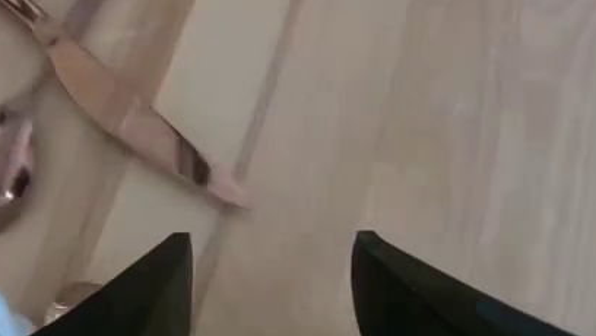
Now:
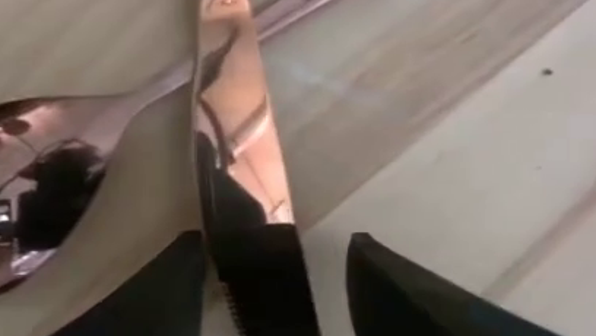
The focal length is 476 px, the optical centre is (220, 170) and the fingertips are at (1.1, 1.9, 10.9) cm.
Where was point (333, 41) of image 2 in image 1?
[116, 17]
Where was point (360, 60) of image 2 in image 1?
[133, 16]
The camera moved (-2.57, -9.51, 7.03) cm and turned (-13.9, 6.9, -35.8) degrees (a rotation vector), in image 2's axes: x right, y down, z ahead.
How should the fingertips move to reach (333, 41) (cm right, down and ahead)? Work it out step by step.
In image 1: (116, 17)
Lens distortion: small
With the camera's turn undone = (116, 17) rotated by (13.9, -6.9, 35.8) degrees = (207, -180)
Parallax in y = -180 - 41 = -221 px
Pixels from centre = -180 - 170 = -350 px
Depth = (focal length * move down - pixels from centre * move ahead) / parallax = (476 * (-9.51) - (-350) * 7.03) / (-221) = (-4526.76 - (-2460.5)) / (-221) = -2066.26 / (-221) = 9.3 cm
Right of the camera = (x - centre x) * depth / focal length = (333 - 220) * 9.3 / 476 = 2.2 cm
Down from the camera = (y - centre y) * depth / focal length = (41 - 170) * 9.3 / 476 = -2.5 cm
From the fingertips = (right, down, depth) - fingertips = (2.2, -2.5, 9.3) - (1.1, 1.9, 10.9) = (1.1, -4.4, -1.6) cm
Between the fingers? no
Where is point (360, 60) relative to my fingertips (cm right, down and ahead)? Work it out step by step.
In image 1: (133, 16)
Lens distortion: small
With the camera's turn undone = (133, 16) rotated by (13.9, -6.9, 35.8) degrees = (223, -168)
Parallax in y = -168 - 60 = -228 px
Pixels from centre = -168 - 170 = -338 px
Depth = (focal length * move down - pixels from centre * move ahead) / parallax = (476 * (-9.51) - (-338) * 7.03) / (-228) = (-4526.76 - (-2376.14)) / (-228) = -2150.62 / (-228) = 9.4 cm
Right of the camera = (x - centre x) * depth / focal length = (360 - 220) * 9.4 / 476 = 2.8 cm
Down from the camera = (y - centre y) * depth / focal length = (60 - 170) * 9.4 / 476 = -2.2 cm
From the fingertips = (right, down, depth) - fingertips = (2.8, -2.2, 9.4) - (1.1, 1.9, 10.9) = (1.7, -4.1, -1.5) cm
Between the fingers? no
